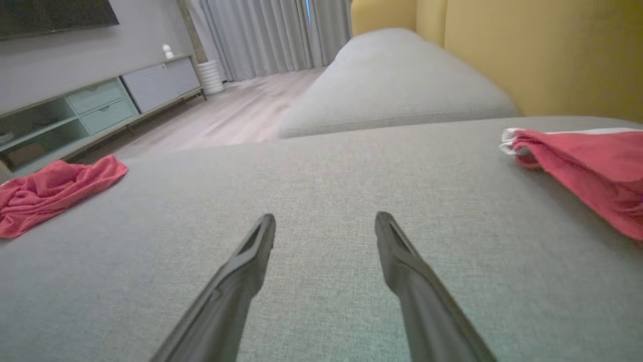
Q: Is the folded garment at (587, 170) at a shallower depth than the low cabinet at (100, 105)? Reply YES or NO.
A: YES
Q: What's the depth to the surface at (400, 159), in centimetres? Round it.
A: It's roughly 29 cm from the lens.
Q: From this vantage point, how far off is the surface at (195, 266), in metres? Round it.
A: Depth: 0.21 m.
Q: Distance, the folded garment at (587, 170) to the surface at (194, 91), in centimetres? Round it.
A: Somewhere around 327 cm.
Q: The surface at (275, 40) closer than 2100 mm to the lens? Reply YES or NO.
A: NO
